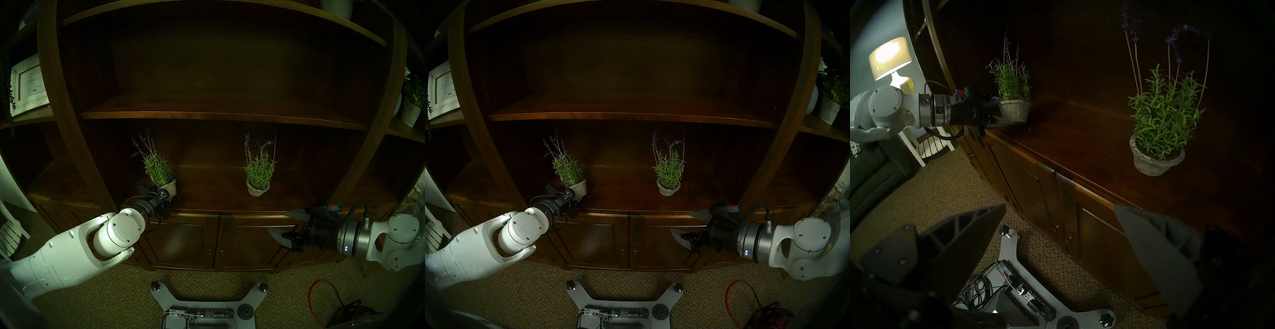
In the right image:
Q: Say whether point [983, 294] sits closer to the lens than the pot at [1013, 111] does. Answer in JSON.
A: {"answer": false}
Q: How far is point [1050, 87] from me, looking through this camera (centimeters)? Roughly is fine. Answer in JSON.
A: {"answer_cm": 62}
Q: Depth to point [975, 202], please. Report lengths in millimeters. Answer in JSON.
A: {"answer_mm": 1238}
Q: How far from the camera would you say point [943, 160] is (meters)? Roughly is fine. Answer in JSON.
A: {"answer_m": 1.68}
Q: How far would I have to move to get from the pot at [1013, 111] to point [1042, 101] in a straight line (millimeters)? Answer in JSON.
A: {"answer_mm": 227}
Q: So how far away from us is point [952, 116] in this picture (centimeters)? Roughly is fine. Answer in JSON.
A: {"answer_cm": 34}
